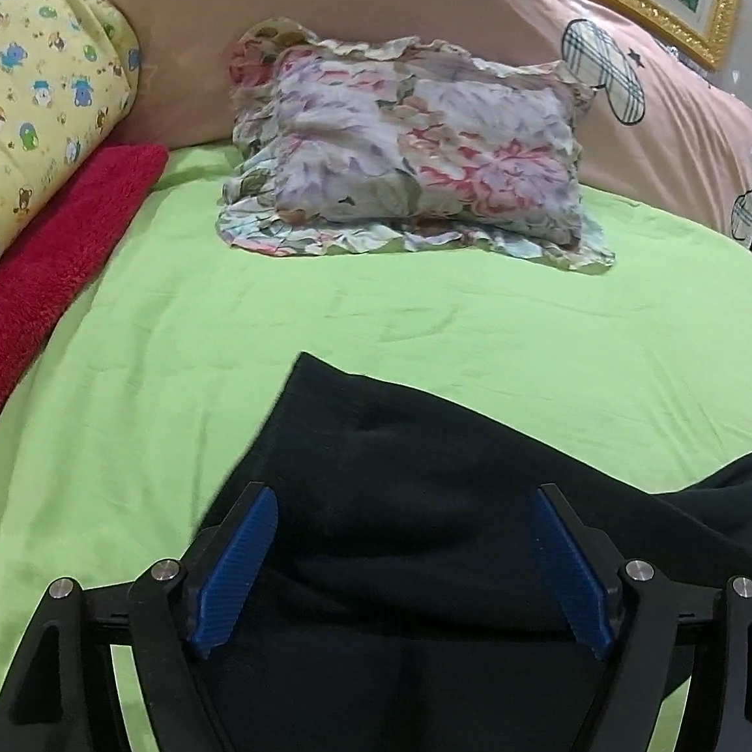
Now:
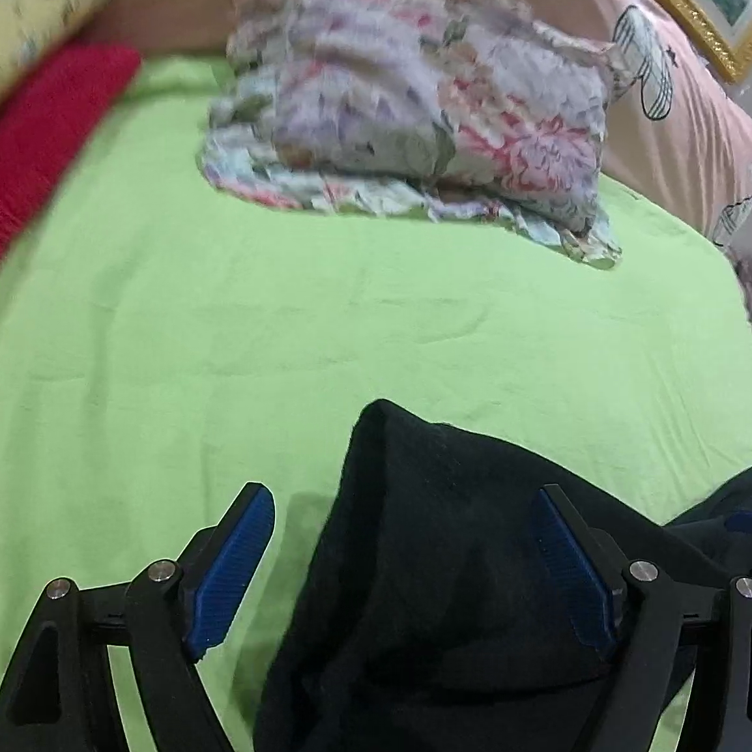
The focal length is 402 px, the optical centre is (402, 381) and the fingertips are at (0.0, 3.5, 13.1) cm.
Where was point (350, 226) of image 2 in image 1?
[334, 262]
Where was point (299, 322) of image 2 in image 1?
[284, 332]
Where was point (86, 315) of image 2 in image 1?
[131, 331]
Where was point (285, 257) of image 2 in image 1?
[280, 288]
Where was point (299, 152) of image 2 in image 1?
[294, 212]
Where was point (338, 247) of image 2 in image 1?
[323, 278]
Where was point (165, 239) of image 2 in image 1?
[191, 283]
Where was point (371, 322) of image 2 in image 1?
[341, 329]
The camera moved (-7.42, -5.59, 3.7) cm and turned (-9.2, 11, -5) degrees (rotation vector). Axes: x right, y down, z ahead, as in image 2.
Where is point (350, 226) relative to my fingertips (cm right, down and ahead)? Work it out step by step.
In image 1: (334, 262)
Lens distortion: small
Without the rotation = (334, 262) rotated by (9.2, -11, 5) degrees = (258, 169)
Shift in x = 258 - 350 = -92 px
Pixels from centre = 258 - 402 = -144 px
Depth = (focal length * move right - pixels from centre * move ahead) / shift = (402 * (-7.42) - (-144) * 3.7) / (-92) = (-2982.84 - (-532.8)) / (-92) = -2450.04 / (-92) = 26.6 cm
Right of the camera ~ -3.6 cm
Down from the camera ~ -10.9 cm
Offset = (right, down, depth) - fingertips = (-3.6, -10.9, 26.6) - (0.0, 3.5, 13.1) = (-3.6, -14.4, 13.5) cm
Would closing now pinch that exact spot? no
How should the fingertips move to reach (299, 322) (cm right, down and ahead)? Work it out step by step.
In image 1: (284, 332)
Lens distortion: small
Without the rotation = (284, 332) rotated by (9.2, -11, 5) degrees = (196, 242)
Shift in x = 196 - 299 = -103 px
Pixels from centre = 196 - 402 = -206 px
Depth = (focal length * move right - pixels from centre * move ahead) / shift = (402 * (-7.42) - (-206) * 3.7) / (-103) = (-2982.84 - (-762.2)) / (-103) = -2220.64 / (-103) = 21.6 cm
Right of the camera ~ -5.7 cm
Down from the camera ~ -3.3 cm
Offset = (right, down, depth) - fingertips = (-5.7, -3.3, 21.6) - (0.0, 3.5, 13.1) = (-5.7, -6.8, 8.5) cm
Would closing now pinch that exact spot? no
